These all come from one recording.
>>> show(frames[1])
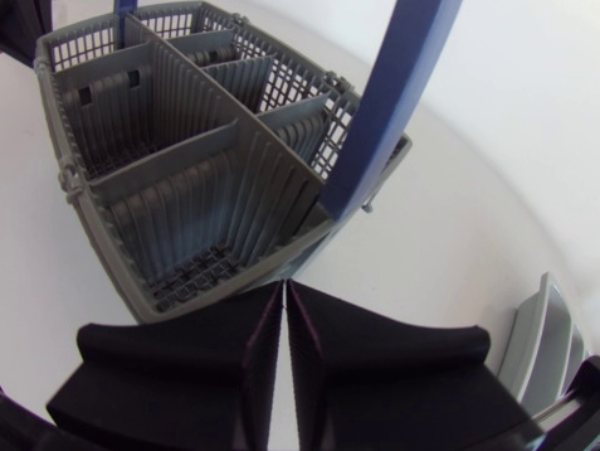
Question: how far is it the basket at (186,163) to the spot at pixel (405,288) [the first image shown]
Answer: around 21.0 cm

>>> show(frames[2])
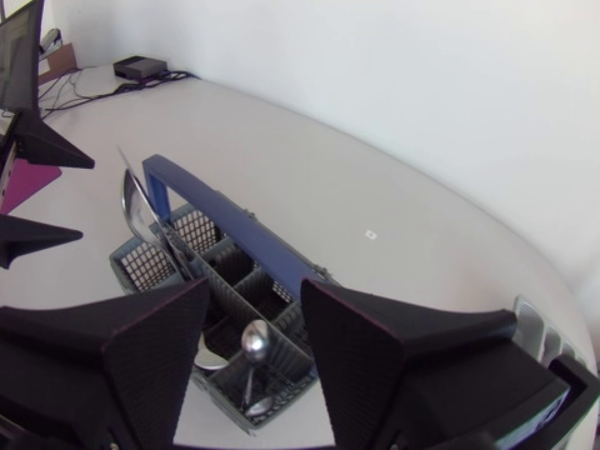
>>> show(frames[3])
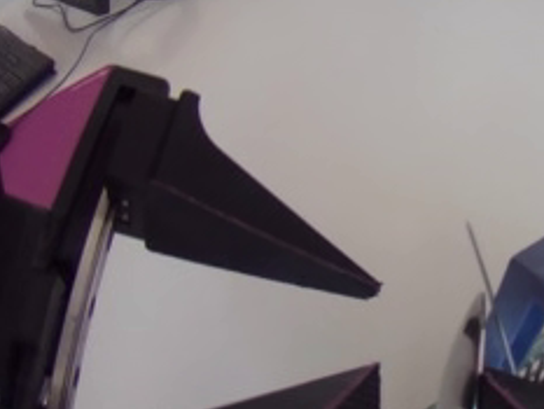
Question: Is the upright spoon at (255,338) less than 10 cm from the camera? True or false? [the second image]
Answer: false

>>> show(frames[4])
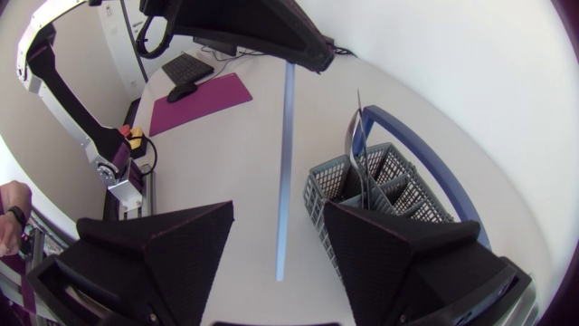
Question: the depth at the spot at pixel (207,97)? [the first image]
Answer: around 13.7 cm

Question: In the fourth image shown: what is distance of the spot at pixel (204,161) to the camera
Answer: around 45.5 cm

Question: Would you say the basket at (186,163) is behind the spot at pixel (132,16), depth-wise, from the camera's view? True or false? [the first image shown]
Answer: false

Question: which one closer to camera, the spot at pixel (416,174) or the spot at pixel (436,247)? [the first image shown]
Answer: the spot at pixel (436,247)

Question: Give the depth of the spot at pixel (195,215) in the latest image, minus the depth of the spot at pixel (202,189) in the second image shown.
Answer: -11.0 cm

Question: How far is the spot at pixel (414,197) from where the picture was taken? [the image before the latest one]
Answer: around 41.1 cm

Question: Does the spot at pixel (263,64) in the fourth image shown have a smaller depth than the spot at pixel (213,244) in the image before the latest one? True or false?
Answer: false

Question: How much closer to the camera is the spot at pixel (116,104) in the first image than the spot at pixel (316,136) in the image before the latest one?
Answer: 32.9 cm

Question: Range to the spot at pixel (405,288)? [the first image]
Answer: around 24.3 cm

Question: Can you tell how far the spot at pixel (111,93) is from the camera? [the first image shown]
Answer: around 15.2 cm

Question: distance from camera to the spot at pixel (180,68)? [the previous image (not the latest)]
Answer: around 64.6 cm

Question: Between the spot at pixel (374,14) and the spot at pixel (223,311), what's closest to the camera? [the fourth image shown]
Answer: the spot at pixel (223,311)

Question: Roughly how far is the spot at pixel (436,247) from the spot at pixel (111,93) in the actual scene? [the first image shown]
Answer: around 33.1 cm

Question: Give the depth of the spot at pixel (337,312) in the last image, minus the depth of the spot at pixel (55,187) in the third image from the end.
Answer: -20.2 cm

